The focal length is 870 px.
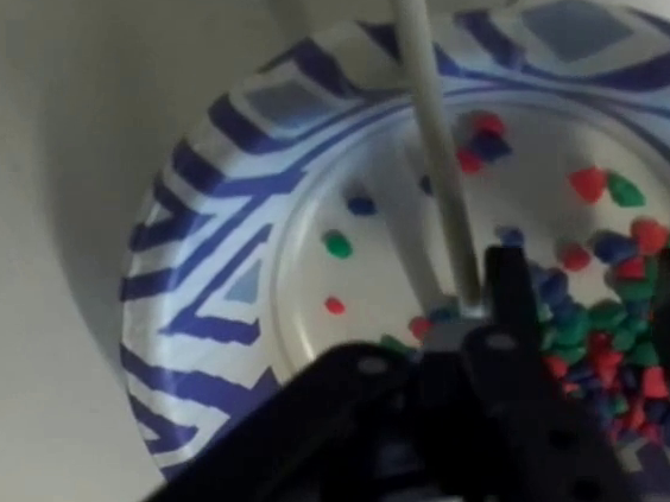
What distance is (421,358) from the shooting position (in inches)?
4.99

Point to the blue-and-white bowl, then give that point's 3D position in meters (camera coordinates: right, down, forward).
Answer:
(204, 172), at (-0.022, -0.014, 0.154)

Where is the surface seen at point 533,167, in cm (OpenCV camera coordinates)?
(4.2, -1.8, 18.2)

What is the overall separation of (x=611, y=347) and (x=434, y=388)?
3.50 inches

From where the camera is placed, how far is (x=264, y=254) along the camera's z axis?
190mm

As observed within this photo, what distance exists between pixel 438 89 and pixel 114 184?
88 mm

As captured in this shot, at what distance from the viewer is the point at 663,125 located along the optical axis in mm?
151

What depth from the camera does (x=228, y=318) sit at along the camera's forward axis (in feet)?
0.618

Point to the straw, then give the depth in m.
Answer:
(417, 49), 0.136 m

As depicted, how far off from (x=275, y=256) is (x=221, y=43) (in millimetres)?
47

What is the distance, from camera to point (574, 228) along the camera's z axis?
0.612ft

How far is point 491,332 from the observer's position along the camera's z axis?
0.437ft

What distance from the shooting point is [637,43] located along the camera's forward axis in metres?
0.133

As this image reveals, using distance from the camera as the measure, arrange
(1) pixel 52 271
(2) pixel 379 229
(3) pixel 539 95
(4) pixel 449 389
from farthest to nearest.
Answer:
(1) pixel 52 271 → (2) pixel 379 229 → (3) pixel 539 95 → (4) pixel 449 389

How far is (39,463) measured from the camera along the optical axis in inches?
9.58

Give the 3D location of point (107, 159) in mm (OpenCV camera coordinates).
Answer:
(-49, -20, 197)

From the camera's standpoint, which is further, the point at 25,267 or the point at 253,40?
the point at 25,267

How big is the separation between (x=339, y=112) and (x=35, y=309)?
106 mm

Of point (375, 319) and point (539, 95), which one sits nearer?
point (539, 95)
